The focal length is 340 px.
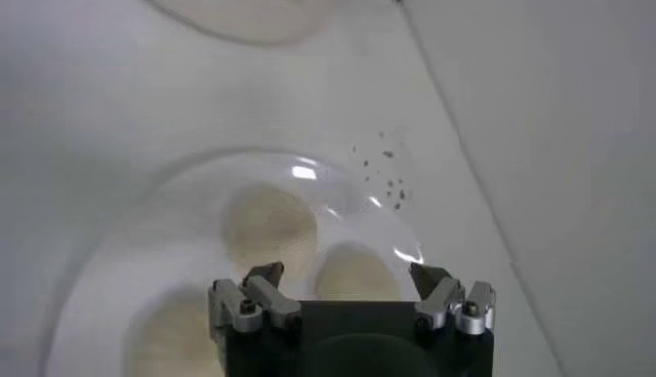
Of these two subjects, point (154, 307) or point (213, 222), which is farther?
point (213, 222)

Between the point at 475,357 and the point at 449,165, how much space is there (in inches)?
12.94

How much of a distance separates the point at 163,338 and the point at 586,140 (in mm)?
446

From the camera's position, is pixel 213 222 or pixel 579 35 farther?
pixel 579 35

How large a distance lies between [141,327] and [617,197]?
44.7 cm

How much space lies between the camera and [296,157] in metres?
0.333

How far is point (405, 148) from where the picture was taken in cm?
41.0

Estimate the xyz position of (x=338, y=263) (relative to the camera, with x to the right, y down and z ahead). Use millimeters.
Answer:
(7, 72, 326)

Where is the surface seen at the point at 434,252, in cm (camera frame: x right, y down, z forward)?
(11.6, 7.1, 38.1)

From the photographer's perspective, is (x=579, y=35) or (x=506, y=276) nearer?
(x=579, y=35)

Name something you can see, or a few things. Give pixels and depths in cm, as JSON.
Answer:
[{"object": "steamed baozi", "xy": [268, 227], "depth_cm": 30.7}, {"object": "plate", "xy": [88, 296], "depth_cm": 22.7}]

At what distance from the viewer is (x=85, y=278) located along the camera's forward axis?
0.228m

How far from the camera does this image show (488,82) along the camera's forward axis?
1.519 ft

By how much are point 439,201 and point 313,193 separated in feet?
0.548

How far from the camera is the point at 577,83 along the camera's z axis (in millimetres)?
365

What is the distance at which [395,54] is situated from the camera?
0.457 meters

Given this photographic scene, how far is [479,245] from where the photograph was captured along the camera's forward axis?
0.413m

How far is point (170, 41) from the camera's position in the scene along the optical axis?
325 millimetres
